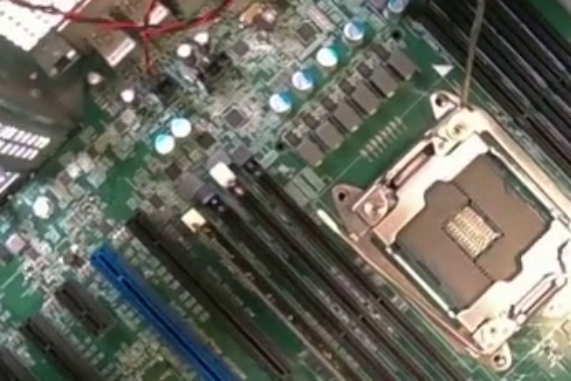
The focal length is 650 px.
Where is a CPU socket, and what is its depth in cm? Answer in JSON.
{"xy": [475, 231], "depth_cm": 26.7}
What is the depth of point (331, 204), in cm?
26.9
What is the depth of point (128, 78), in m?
0.27
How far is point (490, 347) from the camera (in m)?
0.26
